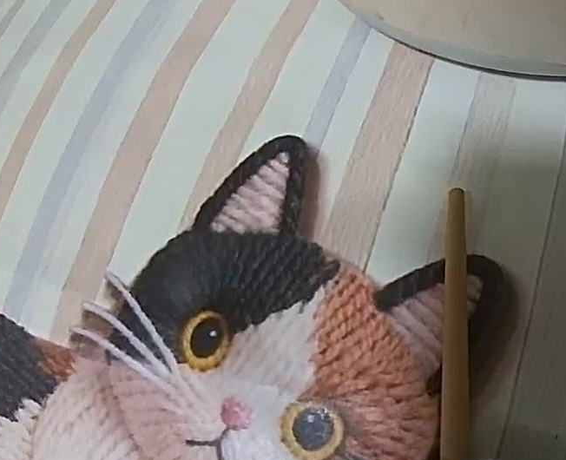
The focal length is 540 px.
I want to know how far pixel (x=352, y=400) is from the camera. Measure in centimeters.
12.7 centimeters
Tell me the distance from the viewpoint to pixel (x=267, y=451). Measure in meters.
0.129 meters
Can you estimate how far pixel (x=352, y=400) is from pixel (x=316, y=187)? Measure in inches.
2.4 inches
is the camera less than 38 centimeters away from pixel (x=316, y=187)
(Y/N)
Y
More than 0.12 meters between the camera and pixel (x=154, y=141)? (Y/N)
Y
